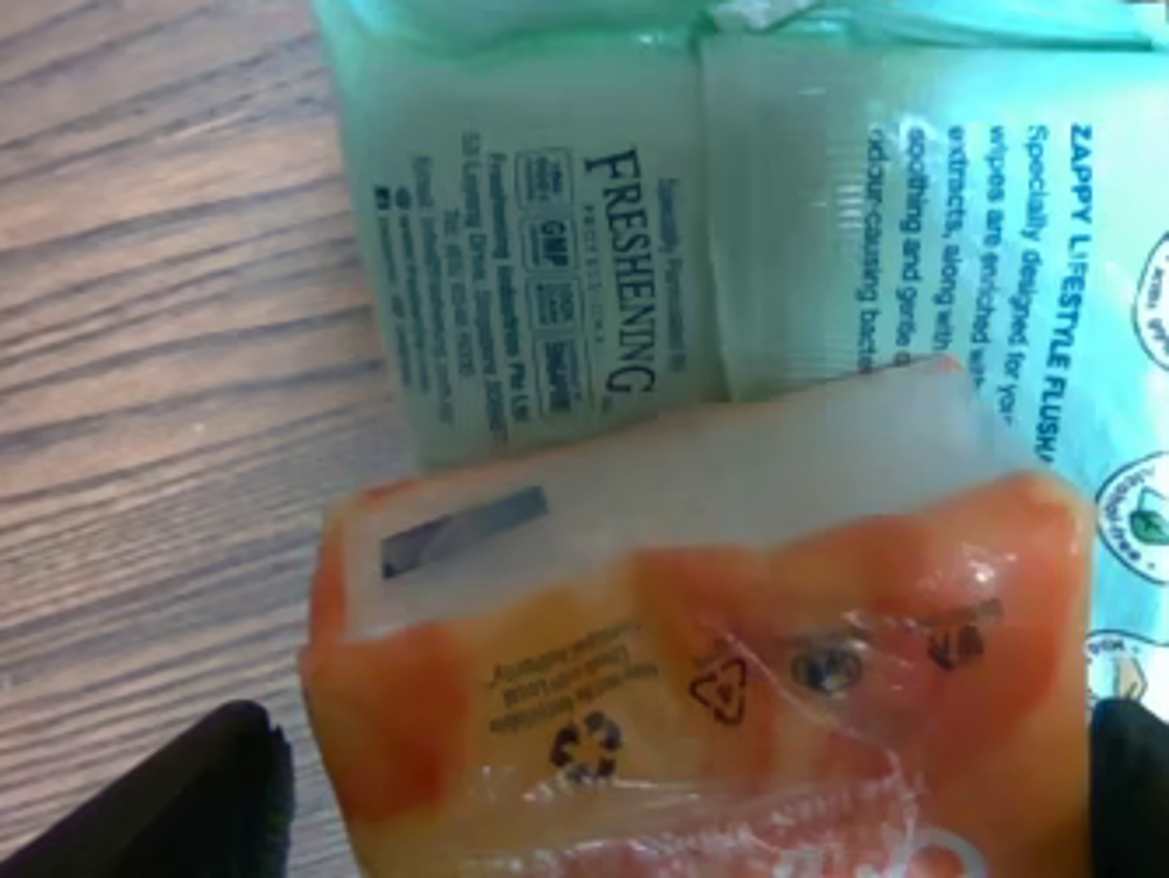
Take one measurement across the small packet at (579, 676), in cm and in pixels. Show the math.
Actual size ≈ 5.1 cm
Endpoints: (306, 676), (1083, 676)
Size in pixels = 1083 − 306 = 777 px
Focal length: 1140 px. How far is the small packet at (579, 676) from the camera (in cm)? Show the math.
Distance = focal length × actual size / size in pixels = 1140 × 5.1 / 777 = 7.5 cm
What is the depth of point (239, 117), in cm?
18.5
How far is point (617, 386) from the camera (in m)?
0.091
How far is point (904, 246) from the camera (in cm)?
8.6
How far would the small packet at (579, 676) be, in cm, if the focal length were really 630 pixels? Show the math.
Distance = focal length × actual size / size in pixels = 630 × 5.1 / 777 = 4.1 cm
